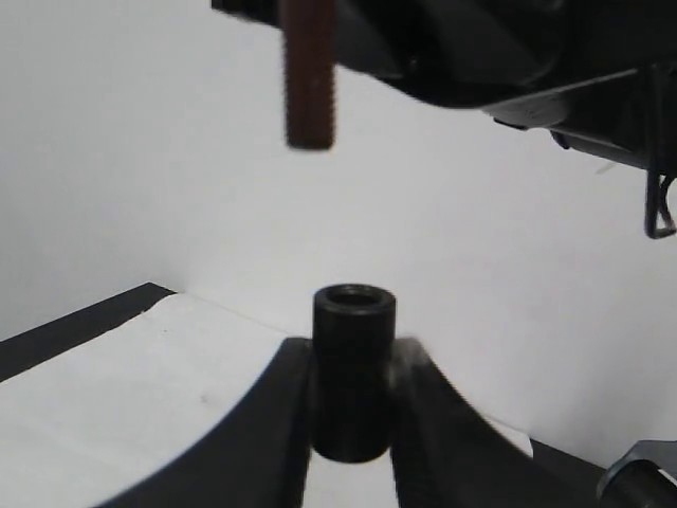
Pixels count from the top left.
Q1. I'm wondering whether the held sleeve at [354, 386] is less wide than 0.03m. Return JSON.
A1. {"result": true}

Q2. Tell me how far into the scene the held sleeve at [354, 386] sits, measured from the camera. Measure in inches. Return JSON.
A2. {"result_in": 4.0}

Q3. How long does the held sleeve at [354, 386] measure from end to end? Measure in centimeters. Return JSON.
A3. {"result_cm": 3.5}

